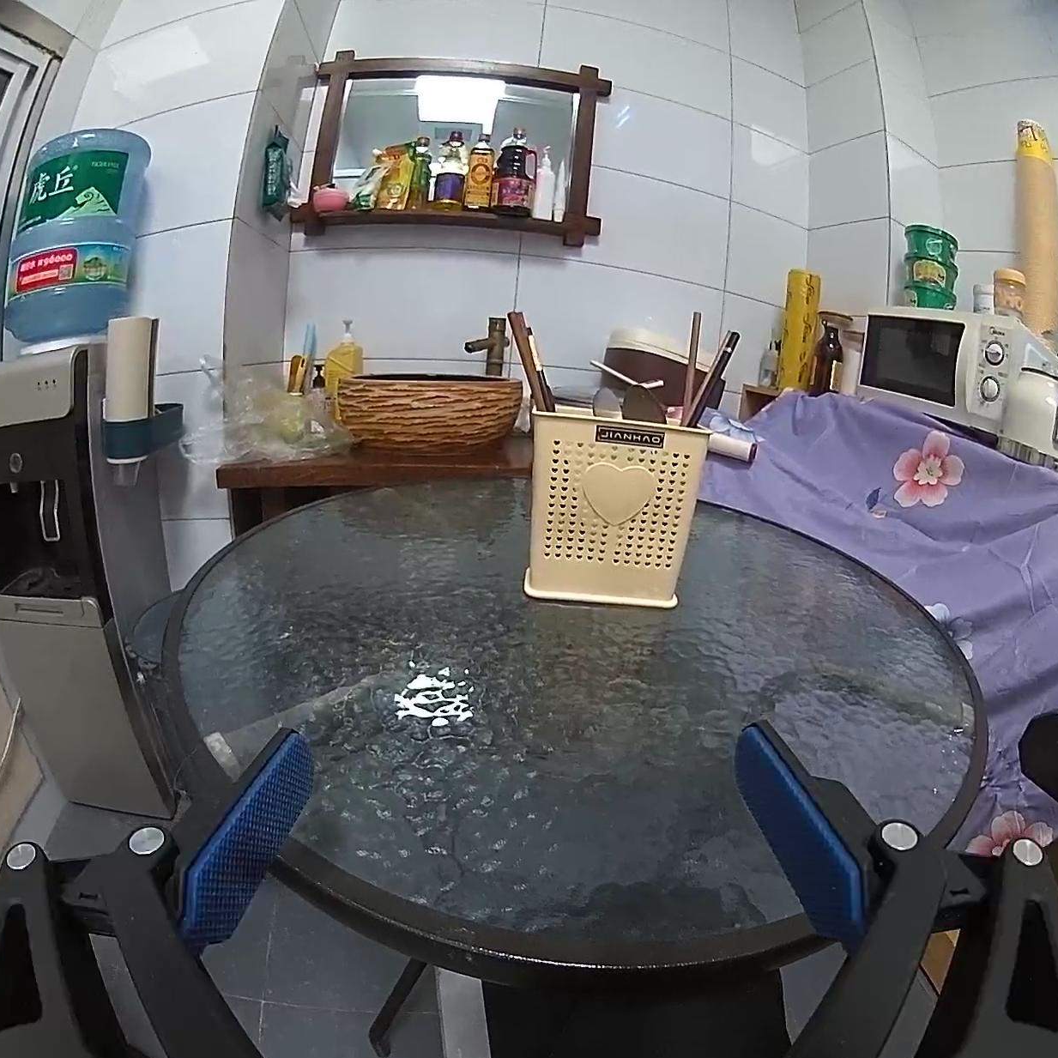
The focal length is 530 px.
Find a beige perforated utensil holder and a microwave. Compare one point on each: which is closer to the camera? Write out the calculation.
Beige perforated utensil holder: at (614, 486), depth ≈ 40.3 cm
Microwave: at (948, 365), depth ≈ 75.4 cm
Depths: 40.3 < 75.4
Closer: beige perforated utensil holder
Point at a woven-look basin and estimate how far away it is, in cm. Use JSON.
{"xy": [386, 412], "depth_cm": 89.4}
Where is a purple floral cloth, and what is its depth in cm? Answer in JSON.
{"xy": [934, 524], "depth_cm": 70.9}
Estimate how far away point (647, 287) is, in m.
1.249
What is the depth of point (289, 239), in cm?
103.6
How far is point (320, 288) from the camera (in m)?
1.117
